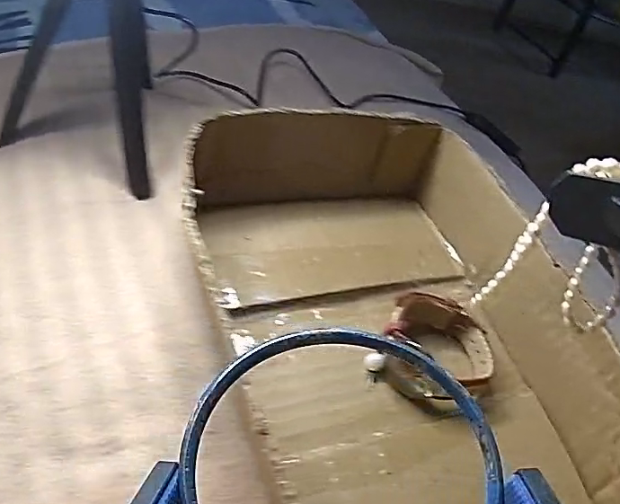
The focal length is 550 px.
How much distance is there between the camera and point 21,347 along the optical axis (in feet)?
0.784

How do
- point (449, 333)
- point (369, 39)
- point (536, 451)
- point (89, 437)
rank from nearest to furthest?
point (89, 437), point (536, 451), point (449, 333), point (369, 39)

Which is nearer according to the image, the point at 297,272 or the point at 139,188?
the point at 297,272

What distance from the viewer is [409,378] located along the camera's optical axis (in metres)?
0.258

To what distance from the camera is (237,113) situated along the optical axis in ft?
0.956

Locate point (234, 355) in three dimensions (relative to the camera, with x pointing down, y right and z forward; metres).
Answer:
(0.036, -0.027, 0.194)

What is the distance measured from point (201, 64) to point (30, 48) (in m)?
0.174

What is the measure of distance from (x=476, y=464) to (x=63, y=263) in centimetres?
23.7

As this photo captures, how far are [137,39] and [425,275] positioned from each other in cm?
22.2

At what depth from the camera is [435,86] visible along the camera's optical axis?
0.548m

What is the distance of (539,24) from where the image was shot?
1.997 metres

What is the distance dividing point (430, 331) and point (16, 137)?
30.6 cm

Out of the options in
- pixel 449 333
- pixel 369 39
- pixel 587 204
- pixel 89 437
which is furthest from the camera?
pixel 369 39

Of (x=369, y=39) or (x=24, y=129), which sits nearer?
(x=24, y=129)

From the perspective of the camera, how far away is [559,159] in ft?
3.996

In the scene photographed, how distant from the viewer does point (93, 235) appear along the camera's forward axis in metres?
0.300

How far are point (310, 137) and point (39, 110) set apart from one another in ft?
0.699

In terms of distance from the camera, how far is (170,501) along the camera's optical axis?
3.81 inches

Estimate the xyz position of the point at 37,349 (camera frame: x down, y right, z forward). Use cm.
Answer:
(4.3, -13.2, 24.0)

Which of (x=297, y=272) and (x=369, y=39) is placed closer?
(x=297, y=272)

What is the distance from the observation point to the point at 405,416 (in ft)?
0.831

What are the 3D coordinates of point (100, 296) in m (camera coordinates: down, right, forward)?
(0.021, -0.108, 0.270)

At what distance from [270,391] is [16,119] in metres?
0.261
